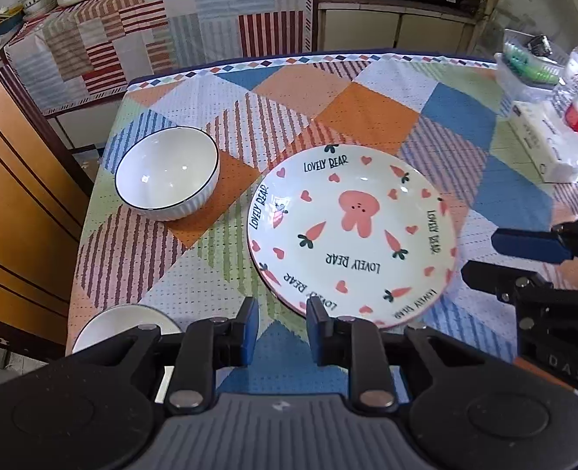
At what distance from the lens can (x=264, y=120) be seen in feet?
1.429

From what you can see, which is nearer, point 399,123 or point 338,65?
point 399,123

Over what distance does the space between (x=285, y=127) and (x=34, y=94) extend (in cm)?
139.6

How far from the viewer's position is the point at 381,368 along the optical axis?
0.072 metres

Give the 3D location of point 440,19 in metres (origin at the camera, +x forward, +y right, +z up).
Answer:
(1.056, 0.664, 0.917)

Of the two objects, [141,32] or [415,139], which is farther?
[141,32]

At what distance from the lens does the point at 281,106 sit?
45.0 centimetres

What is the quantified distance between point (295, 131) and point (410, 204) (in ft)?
0.617

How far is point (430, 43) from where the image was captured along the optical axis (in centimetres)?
116.4

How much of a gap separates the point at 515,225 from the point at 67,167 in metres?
0.732

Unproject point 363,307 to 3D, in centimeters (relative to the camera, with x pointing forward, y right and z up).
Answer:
(26.9, 6.4, -6.2)

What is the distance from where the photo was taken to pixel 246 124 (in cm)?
43.2

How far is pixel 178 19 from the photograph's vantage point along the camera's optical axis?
0.972m

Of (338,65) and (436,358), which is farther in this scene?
(338,65)

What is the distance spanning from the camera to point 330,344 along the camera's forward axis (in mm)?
103

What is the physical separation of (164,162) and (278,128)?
0.161 m

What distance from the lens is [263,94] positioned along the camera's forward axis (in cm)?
46.8
